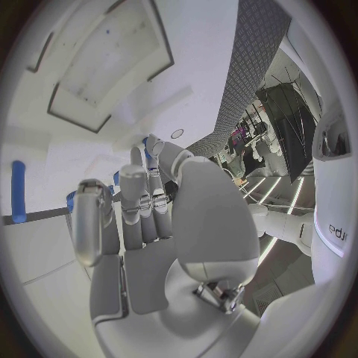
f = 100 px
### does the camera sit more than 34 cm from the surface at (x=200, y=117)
no

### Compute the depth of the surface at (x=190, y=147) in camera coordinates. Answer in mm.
About 263 mm.

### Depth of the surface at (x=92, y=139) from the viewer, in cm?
The depth is 7.9 cm.

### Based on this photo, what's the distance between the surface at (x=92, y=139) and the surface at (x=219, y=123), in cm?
About 24.0 cm apart.

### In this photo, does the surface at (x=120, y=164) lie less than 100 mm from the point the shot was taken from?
no

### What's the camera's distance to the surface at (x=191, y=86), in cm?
About 8.6 cm from the camera.

